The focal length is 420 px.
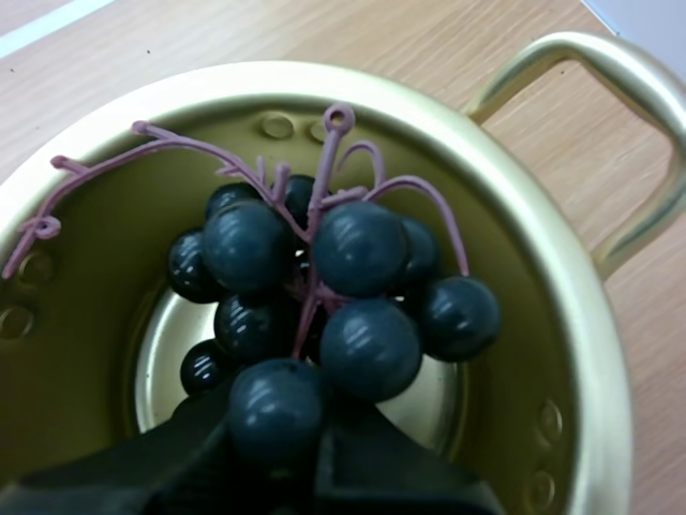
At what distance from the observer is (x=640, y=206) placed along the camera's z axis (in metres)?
0.161

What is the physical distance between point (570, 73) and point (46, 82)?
0.233m

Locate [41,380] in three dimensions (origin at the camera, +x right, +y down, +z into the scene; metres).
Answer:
(-0.091, 0.035, 0.123)

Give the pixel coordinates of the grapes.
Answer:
[323, 285]

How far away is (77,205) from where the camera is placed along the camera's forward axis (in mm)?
117

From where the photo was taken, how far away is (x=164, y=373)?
153mm

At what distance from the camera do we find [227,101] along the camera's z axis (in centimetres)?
11.1

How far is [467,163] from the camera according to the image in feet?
0.328

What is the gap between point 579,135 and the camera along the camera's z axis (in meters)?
0.169

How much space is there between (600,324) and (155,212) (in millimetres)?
128

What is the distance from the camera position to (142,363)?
0.152 metres

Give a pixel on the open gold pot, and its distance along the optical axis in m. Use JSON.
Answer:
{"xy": [584, 366], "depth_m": 0.086}

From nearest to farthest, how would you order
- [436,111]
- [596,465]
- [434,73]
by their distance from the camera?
[596,465]
[436,111]
[434,73]

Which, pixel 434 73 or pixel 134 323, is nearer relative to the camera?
pixel 134 323

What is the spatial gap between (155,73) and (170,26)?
0.025m

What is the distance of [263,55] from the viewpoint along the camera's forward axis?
186 millimetres

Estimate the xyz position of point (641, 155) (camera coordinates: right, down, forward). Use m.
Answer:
(0.119, -0.043, 0.166)

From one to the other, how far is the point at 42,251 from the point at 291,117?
0.080m

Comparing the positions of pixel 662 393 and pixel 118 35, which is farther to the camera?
pixel 118 35
